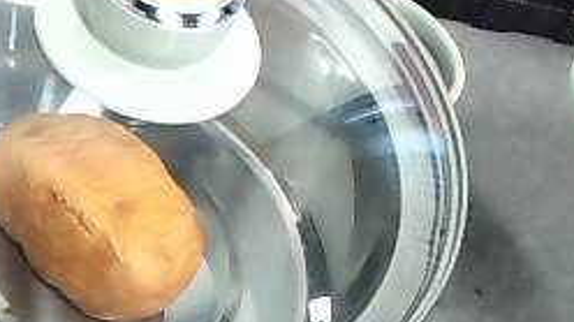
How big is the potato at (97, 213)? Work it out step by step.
Actual size ≈ 9.0 cm
Endpoints: (9, 125), (177, 293)
Size in pixels = sqrt((177 - 9)^2 + (293 - 125)^2) = 238 px
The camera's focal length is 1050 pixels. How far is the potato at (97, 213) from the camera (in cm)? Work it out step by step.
Depth = focal length * actual size / size in pixels = 1050 * 9.0 / 238 = 39.7 cm
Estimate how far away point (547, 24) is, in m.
0.655
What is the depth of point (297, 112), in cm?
44.0
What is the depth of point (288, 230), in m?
0.456
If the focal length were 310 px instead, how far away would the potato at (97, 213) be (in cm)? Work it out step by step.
Depth = focal length * actual size / size in pixels = 310 * 9.0 / 238 = 11.7 cm
